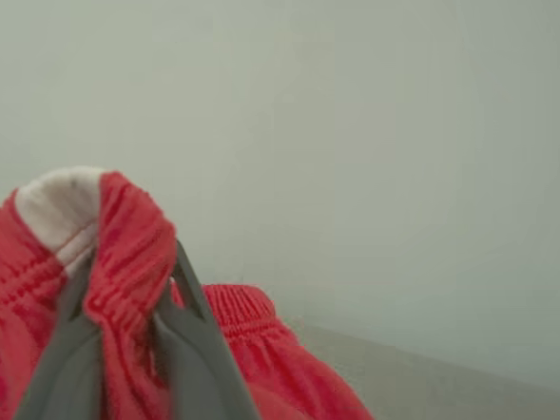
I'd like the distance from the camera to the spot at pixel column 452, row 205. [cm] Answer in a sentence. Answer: The camera is separated from the spot at pixel column 452, row 205 by 52.4 cm.
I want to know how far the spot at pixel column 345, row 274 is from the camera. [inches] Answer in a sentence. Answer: From the lens, the spot at pixel column 345, row 274 is about 22.6 in away.
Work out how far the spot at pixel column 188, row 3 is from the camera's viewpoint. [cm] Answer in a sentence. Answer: Relative to the camera, the spot at pixel column 188, row 3 sits at a depth of 52.0 cm.
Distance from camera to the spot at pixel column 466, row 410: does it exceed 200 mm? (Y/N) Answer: Y
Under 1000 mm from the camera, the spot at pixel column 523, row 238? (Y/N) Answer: Y
